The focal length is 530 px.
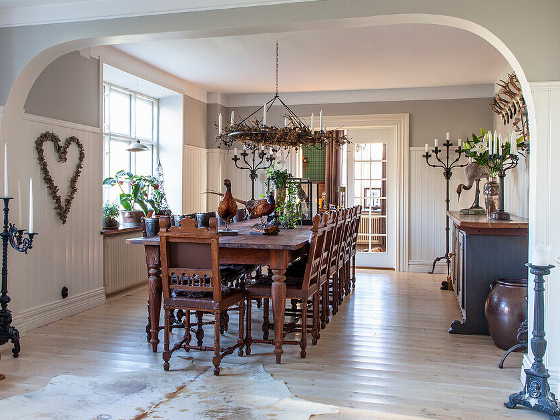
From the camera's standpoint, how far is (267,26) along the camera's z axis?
11.8 feet

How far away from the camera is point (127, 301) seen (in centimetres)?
570

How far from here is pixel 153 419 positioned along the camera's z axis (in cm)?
275

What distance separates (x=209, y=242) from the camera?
340cm

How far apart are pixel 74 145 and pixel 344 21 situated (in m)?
2.94

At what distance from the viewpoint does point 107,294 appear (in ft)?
19.0

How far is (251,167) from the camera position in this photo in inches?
329

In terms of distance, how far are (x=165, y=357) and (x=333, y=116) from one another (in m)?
5.39

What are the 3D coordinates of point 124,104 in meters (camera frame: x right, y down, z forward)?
(-1.95, -1.32, 6.54)

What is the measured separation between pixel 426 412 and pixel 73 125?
13.0 feet

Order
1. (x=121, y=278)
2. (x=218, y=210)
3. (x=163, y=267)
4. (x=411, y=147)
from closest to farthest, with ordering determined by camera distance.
1. (x=163, y=267)
2. (x=218, y=210)
3. (x=121, y=278)
4. (x=411, y=147)

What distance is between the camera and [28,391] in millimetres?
3107

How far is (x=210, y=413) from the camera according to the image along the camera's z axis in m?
2.85

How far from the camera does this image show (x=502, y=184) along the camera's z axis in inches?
184

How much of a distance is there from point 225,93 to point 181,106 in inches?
49.0

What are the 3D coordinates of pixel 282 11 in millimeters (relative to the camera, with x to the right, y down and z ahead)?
(17, -1338, 3552)

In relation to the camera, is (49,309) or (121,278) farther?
(121,278)

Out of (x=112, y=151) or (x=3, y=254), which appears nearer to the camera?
(x=3, y=254)

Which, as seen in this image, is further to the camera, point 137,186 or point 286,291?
point 137,186

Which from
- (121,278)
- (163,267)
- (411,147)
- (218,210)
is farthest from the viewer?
(411,147)

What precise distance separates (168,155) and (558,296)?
209 inches

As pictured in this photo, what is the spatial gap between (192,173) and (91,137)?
95.9 inches

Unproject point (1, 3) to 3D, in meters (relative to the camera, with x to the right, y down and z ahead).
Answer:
(-2.10, -1.56, 3.86)
